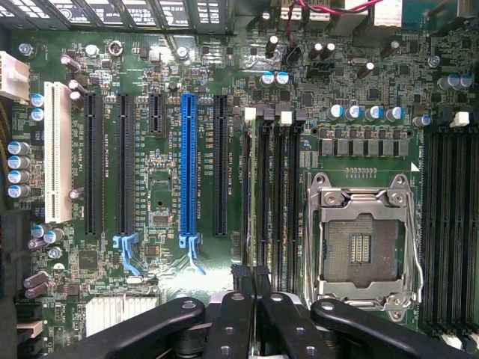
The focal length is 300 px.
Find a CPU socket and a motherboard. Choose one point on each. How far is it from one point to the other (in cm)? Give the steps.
CPU socket: pixel (363, 238), depth: about 19.9 cm
Motherboard: pixel (157, 202), depth: about 19.5 cm
Offset across the image: about 14.0 cm
Depth offset = 19.9 - 19.5 = 0.4 cm
Distance = sqrt(offset across the image^2 + depth offset^2) = sqrt(14.0^2 + 0.4^2) = 14.0 cm
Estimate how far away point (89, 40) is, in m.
0.19
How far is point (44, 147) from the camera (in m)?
0.19
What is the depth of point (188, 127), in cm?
18.7
